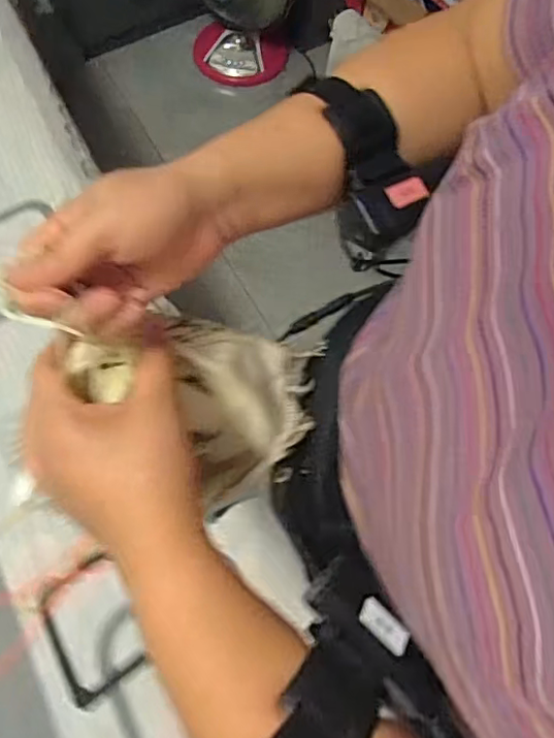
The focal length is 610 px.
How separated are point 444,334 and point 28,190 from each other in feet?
3.00

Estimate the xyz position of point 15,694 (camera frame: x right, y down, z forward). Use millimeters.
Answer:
(-294, 335, 787)

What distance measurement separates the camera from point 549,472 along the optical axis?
206mm

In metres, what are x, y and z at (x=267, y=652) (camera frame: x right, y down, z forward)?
(-0.006, 0.113, 0.310)

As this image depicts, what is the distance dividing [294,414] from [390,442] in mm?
140

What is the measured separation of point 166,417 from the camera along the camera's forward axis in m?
0.34

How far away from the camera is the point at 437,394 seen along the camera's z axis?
26.3 centimetres

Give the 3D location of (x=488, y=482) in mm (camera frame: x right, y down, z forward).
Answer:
(69, 32, 227)

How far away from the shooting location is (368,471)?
1.152 ft

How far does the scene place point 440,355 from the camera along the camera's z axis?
0.27 meters

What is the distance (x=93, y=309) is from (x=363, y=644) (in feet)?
0.67

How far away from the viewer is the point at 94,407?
1.096ft

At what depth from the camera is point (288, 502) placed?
0.46 m

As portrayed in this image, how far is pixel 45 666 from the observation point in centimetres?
79.5

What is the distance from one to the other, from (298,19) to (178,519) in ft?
5.77

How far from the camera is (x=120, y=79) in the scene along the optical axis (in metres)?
1.65
